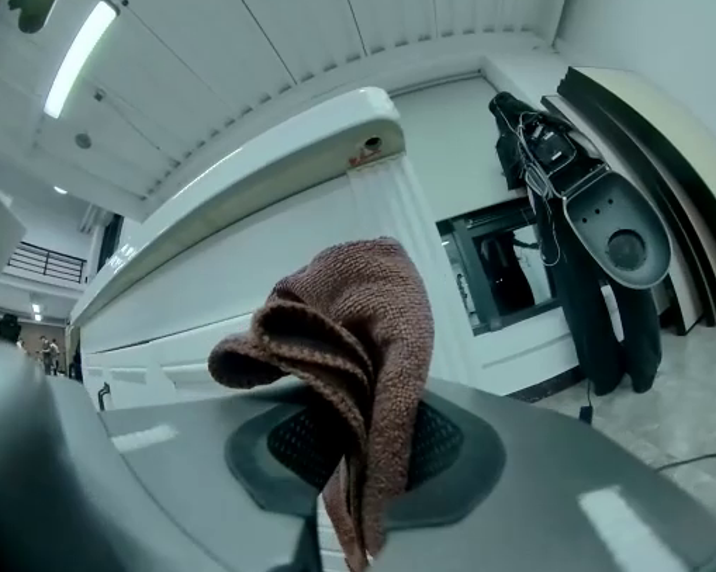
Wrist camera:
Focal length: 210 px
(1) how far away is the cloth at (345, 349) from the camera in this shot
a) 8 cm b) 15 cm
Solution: a
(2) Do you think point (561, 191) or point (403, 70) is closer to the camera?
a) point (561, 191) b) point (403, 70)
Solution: a
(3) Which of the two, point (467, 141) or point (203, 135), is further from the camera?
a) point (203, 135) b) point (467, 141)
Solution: a
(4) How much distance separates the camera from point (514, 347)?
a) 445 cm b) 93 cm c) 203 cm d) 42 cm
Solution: b
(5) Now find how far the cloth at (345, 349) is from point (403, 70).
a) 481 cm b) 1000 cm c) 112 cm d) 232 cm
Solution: d
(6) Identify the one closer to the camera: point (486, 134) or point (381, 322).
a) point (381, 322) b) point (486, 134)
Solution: a
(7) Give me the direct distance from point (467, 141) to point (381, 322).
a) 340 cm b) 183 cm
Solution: b
